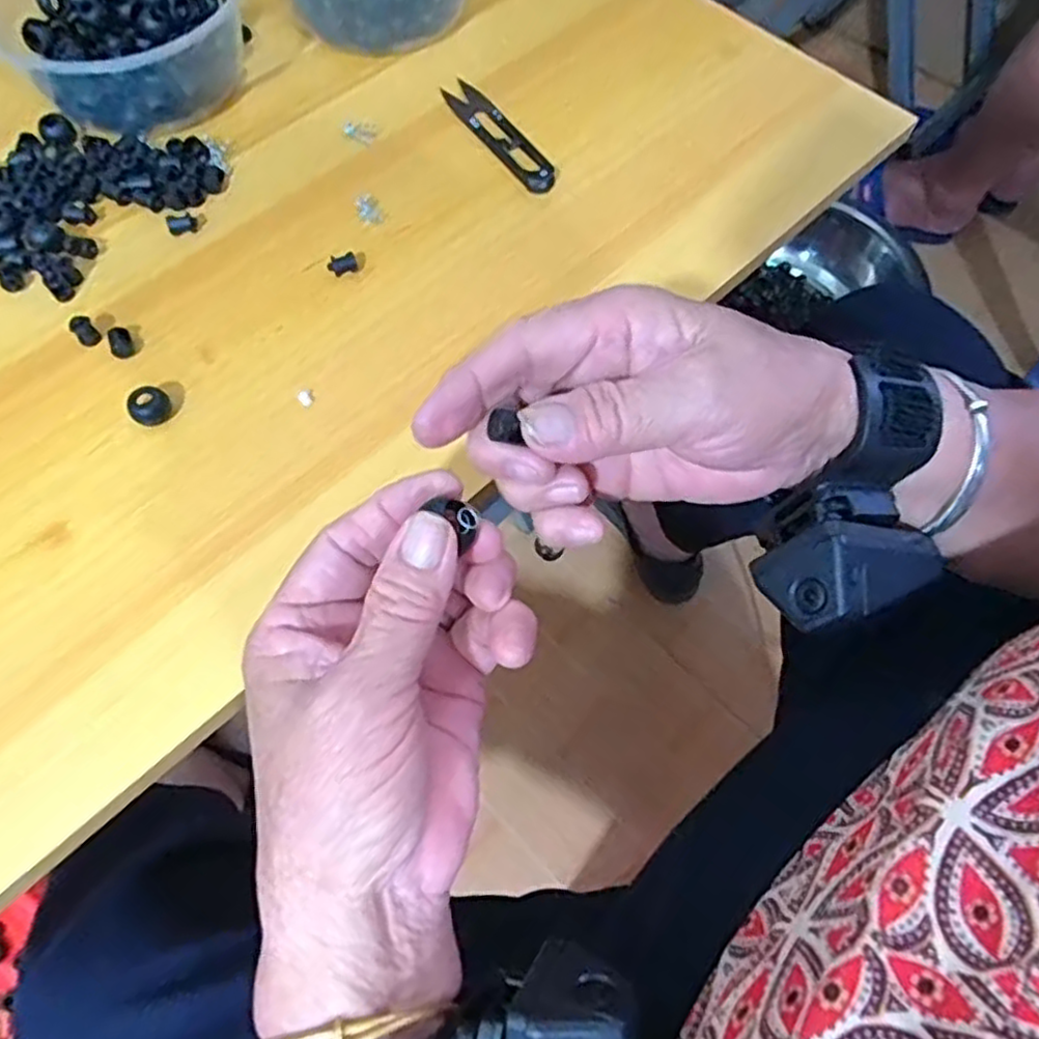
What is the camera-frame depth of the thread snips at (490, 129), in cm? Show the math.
Edge pixels: (444, 89), (546, 194)
Real span parallel to the image plane ≈ 8.2 cm
Apparent span = √((546 − 444)² + (194 − 89)²) = 146 px
Focal length ≈ 730 px
Depth = focal length × real span / apparent span = 730 × 8.2 / 146 = 41.0 cm
